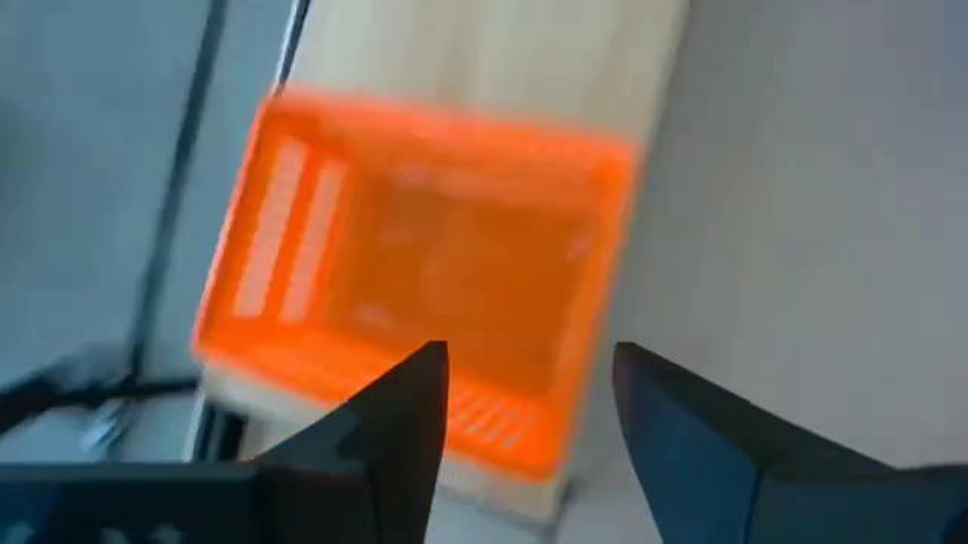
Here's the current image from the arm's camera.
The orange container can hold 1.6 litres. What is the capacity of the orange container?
The orange container can hold 1.6 litres.
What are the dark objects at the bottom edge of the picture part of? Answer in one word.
Gripper
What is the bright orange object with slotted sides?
A plastic basket
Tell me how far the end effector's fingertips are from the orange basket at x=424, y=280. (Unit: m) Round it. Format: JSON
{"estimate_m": 0.14}
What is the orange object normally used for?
It is used for holding and carrying small items.
